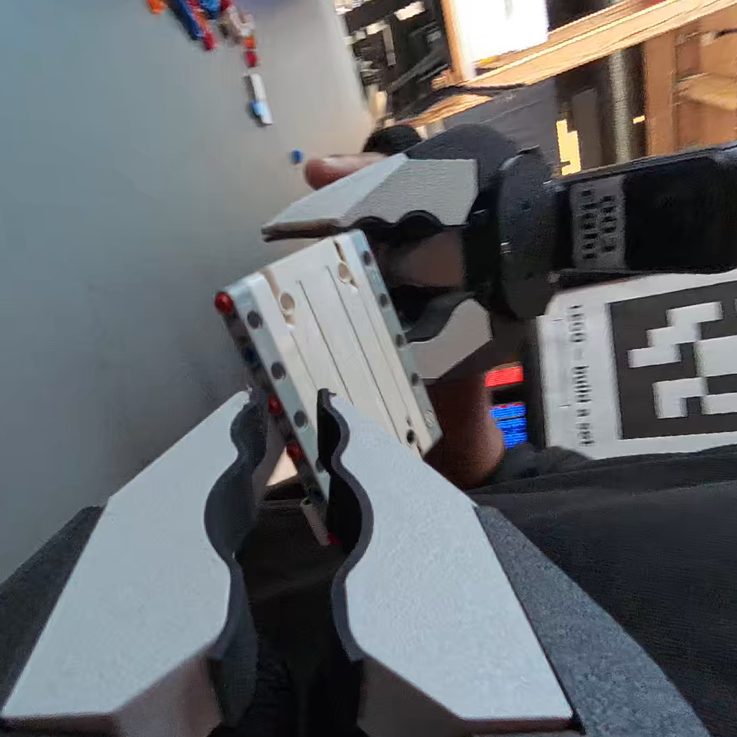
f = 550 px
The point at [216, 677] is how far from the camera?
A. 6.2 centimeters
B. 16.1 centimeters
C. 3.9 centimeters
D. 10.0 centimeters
A
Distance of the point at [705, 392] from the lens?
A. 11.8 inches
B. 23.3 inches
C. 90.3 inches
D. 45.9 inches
B
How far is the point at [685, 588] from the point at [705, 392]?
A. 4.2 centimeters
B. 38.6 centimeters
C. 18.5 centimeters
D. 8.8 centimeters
B
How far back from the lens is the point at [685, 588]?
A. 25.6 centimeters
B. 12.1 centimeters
A
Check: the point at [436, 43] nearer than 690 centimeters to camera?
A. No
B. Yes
B
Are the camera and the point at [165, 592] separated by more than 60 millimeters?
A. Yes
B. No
A
